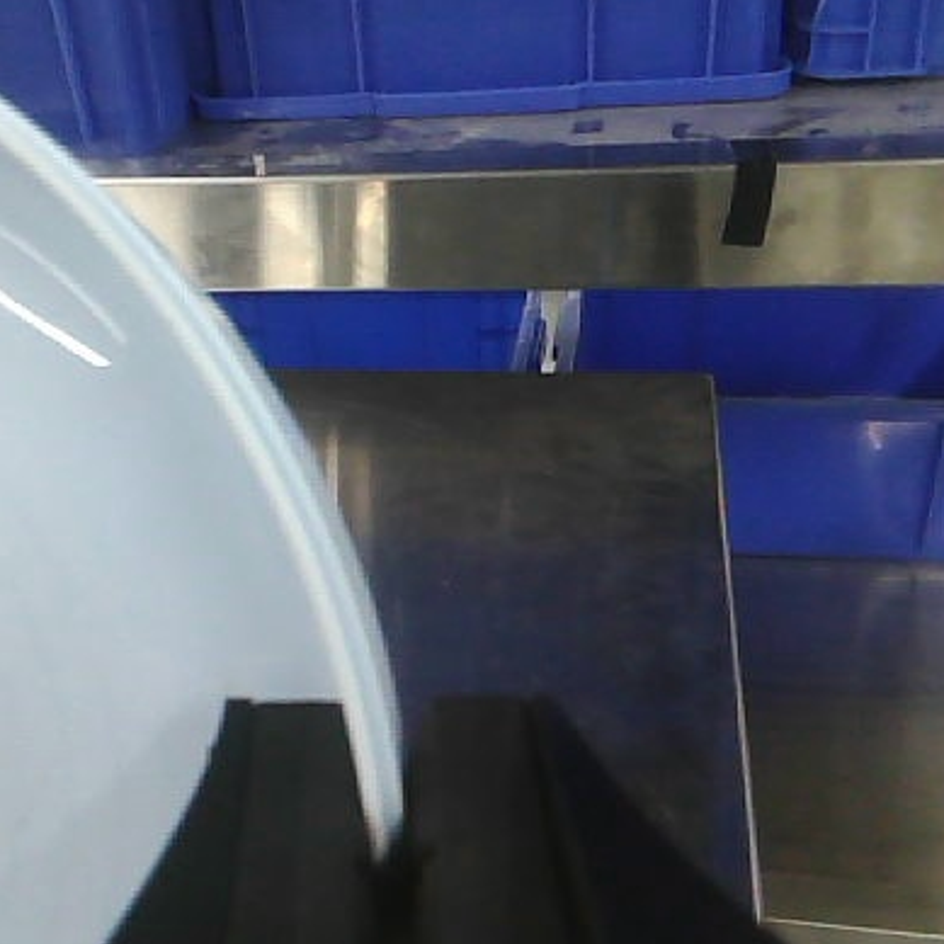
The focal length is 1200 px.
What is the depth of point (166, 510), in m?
0.134
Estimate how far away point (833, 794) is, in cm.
86.1
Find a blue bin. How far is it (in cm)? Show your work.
Position in the image: (343, 13)
Edge pixels: (214, 16), (780, 16)
Apparent size = 780 - 214 = 566 px
Real size ≈ 32.7 cm
Depth = focal length · real size / apparent size = 1200 · 32.7 / 566 = 69.3 cm
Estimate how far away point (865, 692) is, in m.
0.929
